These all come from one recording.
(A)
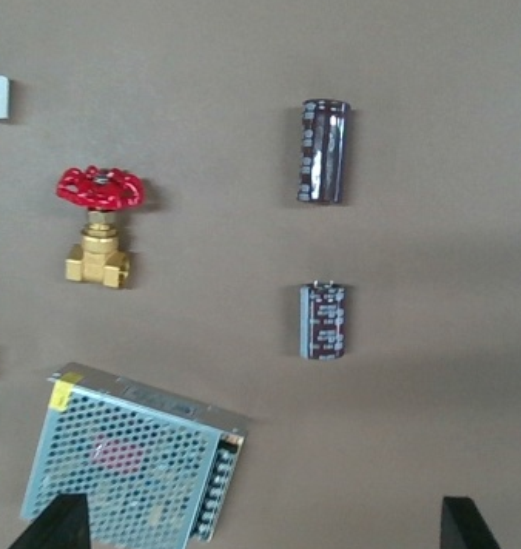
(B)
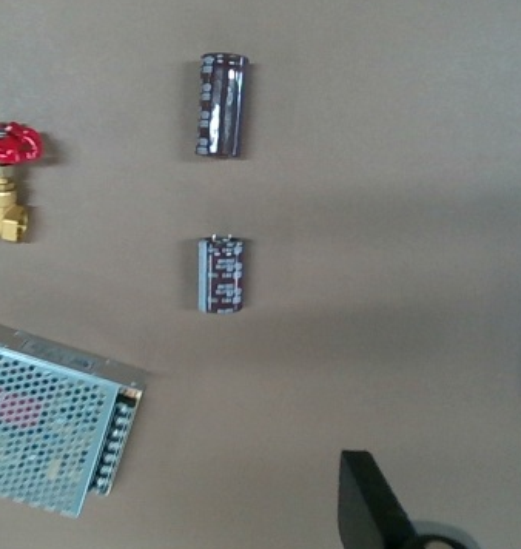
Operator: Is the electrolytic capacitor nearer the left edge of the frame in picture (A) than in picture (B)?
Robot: No
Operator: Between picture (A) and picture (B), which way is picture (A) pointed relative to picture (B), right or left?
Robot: Left
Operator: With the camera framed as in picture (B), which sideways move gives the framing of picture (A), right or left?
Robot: Left
